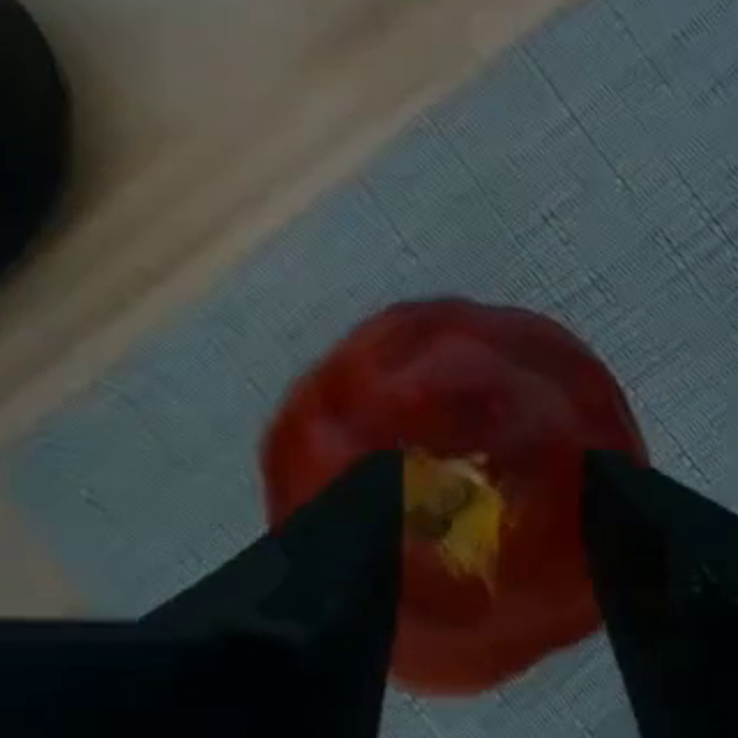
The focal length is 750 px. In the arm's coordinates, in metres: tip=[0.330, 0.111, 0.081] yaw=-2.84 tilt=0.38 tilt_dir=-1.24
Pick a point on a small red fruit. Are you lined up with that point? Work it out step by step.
Small red fruit: at (455, 383)
Spot straight below the gripper: (501, 477)
Error right in the image: about -0.007 m
Error up in the image: about 0.015 m
Image right, in the arm's axes = (cos(yaw), sin(yaw)) = (cos(-2.84), sin(-2.84)) = (-0.955, -0.297)
Image up, in the arm's axes = (-sin(yaw), cos(yaw)) = (0.297, -0.955)
Move = error right * image right + error up * image up = -0.007 * (-0.955, -0.297) + 0.015 * (0.297, -0.955) = (0.011, -0.012) m
New position = tip + move = (0.330, 0.111) + (0.011, -0.012) = (0.341, 0.099) m
Distance to move = sqrt(0.011^2 + (-0.012)^2) = 0.016 m
Lined up (within 0.02 m)? 0.016 < 0.02, so yes
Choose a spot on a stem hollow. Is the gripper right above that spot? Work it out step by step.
Stem hollow: at (460, 517)
Spot straight below the gripper: (501, 477)
Error right in the image: about -0.006 m
Error up in the image: about -0.006 m
Image right, in the arm's axes = (cos(yaw), sin(yaw)) = (cos(-2.84), sin(-2.84)) = (-0.955, -0.297)
Image up, in the arm's axes = (-sin(yaw), cos(yaw)) = (0.297, -0.955)
Move = error right * image right + error up * image up = -0.006 * (-0.955, -0.297) + (-0.006) * (0.297, -0.955) = (0.004, 0.008) m
New position = tip + move = (0.330, 0.111) + (0.004, 0.008) = (0.334, 0.119) m
Distance to move = sqrt(0.004^2 + 0.008^2) = 0.009 m
Lined up (within 0.02 m)? 0.009 < 0.02, so yes
